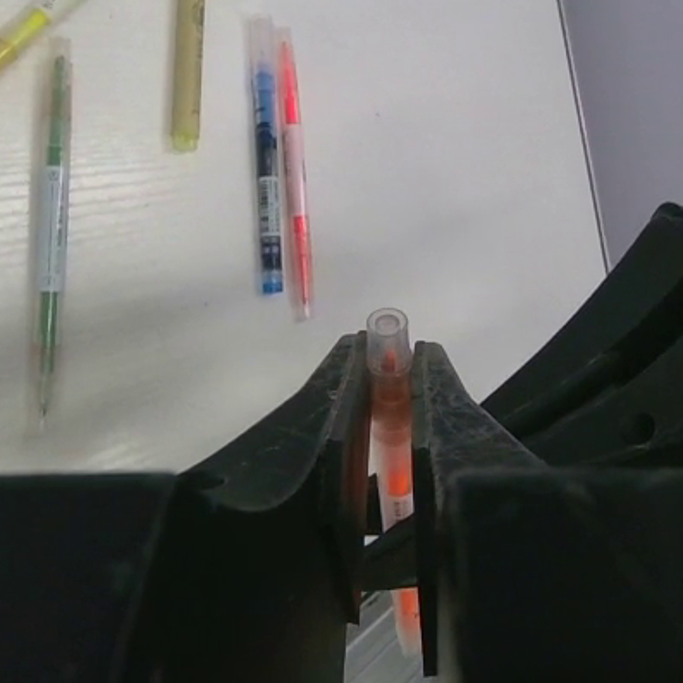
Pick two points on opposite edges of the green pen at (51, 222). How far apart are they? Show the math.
Actual span: about 14.8 cm
Edge pixels: (43, 420), (59, 39)
Span in pixels = sqrt((59 - 43)^2 + (420 - 39)^2) = 381 px
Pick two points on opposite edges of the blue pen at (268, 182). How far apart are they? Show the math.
Actual span: about 14.2 cm
Edge pixels: (260, 17), (274, 292)
Span in pixels = sqrt((274 - 260)^2 + (292 - 17)^2) = 275 px
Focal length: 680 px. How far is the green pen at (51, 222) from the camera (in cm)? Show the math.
Distance = focal length * actual span / span in pixels = 680 * 14.8 / 381 = 26.4 cm
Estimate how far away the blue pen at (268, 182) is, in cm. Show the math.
Distance = focal length * actual span / span in pixels = 680 * 14.2 / 275 = 35.1 cm
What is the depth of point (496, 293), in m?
0.498
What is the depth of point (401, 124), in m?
0.429
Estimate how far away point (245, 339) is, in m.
0.322
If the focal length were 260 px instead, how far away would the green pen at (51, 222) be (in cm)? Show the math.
Distance = focal length * actual span / span in pixels = 260 * 14.8 / 381 = 10.1 cm
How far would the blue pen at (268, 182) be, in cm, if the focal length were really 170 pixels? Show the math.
Distance = focal length * actual span / span in pixels = 170 * 14.2 / 275 = 8.8 cm
